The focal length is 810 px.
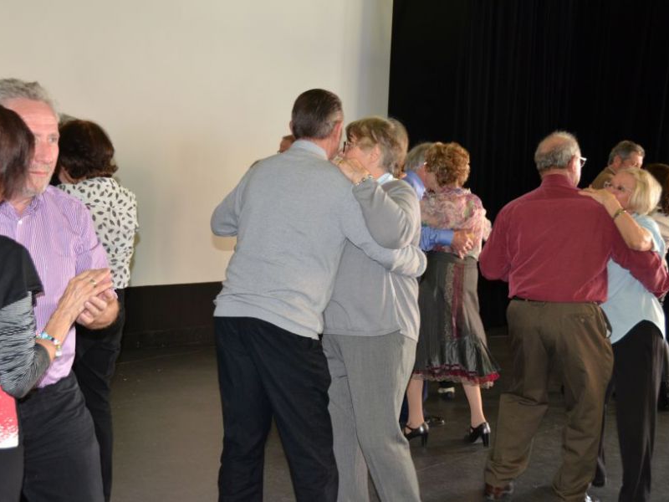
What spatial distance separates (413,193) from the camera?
113 inches

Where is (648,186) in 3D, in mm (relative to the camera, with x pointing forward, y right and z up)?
(3477, 1340, 277)

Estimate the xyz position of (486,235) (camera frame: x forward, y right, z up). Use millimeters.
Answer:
(4820, 898, 92)

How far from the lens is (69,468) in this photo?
188 cm

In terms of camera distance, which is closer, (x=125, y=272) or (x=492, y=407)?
(x=125, y=272)

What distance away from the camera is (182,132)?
22.1 feet

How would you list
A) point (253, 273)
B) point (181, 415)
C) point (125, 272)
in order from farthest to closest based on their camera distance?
point (181, 415) → point (125, 272) → point (253, 273)

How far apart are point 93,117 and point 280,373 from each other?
4164 mm

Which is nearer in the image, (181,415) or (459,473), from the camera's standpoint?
(459,473)

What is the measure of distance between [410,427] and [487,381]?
1.63 ft

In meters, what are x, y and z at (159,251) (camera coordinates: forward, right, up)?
(6.68, -1.44, 0.00)

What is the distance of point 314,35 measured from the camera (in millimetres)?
7621

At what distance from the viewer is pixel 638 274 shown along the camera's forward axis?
3.36 metres

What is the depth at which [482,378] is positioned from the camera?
446 centimetres

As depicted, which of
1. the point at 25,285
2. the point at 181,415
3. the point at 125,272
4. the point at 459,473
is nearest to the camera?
the point at 25,285

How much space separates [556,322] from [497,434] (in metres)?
0.63

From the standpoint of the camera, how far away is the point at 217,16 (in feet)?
22.5

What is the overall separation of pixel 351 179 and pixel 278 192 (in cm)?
34

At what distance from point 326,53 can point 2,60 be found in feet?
10.4

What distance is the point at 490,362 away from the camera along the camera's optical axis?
4.50m

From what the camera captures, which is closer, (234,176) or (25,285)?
(25,285)

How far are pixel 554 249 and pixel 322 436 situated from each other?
1.40 metres

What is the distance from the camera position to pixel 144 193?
21.4 ft
